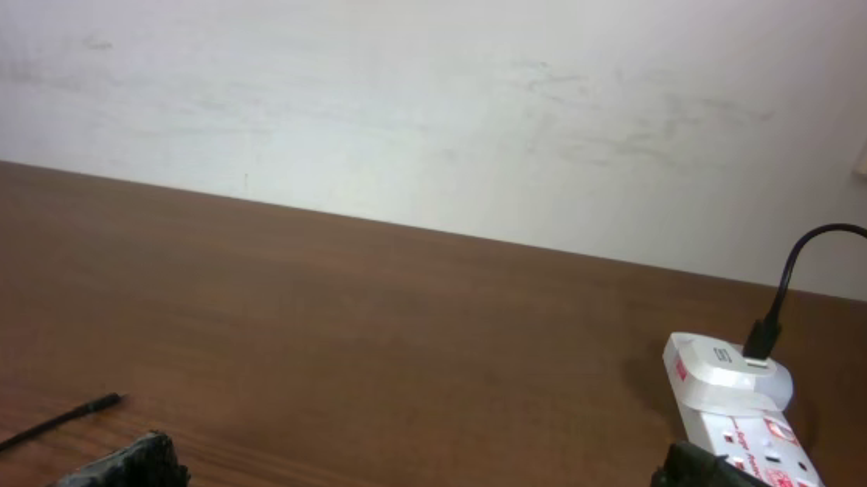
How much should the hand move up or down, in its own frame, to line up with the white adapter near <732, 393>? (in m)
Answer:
It's 0.133 meters down in the gripper's frame.
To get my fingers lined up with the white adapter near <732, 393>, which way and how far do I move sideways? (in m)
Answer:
Maybe 0.201 meters to the right.
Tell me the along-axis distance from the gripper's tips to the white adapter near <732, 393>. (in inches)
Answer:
Looks like 7.7 inches.
